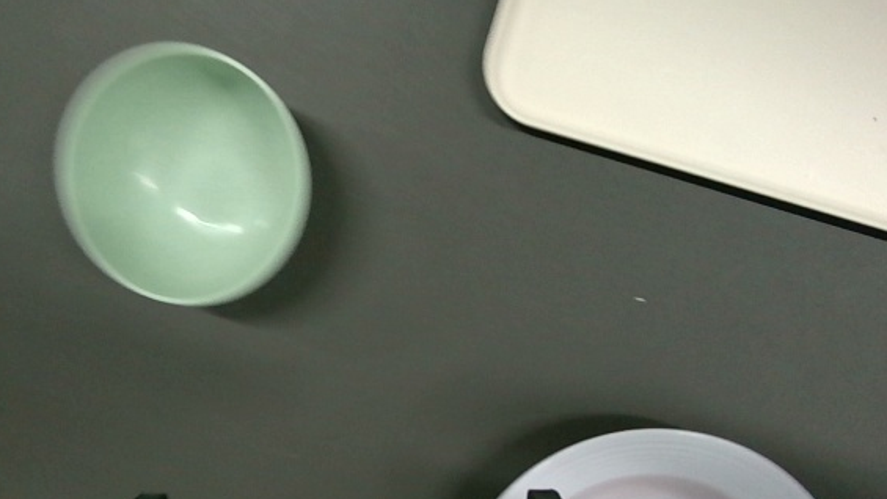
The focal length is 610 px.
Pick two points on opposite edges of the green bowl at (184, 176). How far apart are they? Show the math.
True size ≈ 13.5 cm
Edge pixels: (132, 290), (231, 60)
Apparent size = sqrt((231 - 132)^2 + (290 - 60)^2) = 250 px
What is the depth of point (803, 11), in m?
0.33
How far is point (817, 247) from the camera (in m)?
0.35
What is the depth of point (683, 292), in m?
0.36
